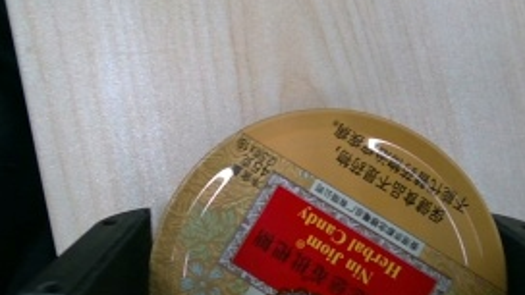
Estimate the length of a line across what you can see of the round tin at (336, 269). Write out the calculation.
Actual size ≈ 6.7 cm
Endpoints: (153, 269), (504, 269)
Size in the image = 504 − 153 = 351 px
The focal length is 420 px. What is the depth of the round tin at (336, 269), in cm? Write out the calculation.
Depth = focal length × actual size / size in the image = 420 × 6.7 / 351 = 8.0 cm
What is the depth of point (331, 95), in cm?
10.6
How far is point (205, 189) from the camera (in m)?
0.083
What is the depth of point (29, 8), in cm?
10.9
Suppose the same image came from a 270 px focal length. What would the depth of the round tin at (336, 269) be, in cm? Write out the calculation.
Depth = focal length × actual size / size in the image = 270 × 6.7 / 351 = 5.2 cm
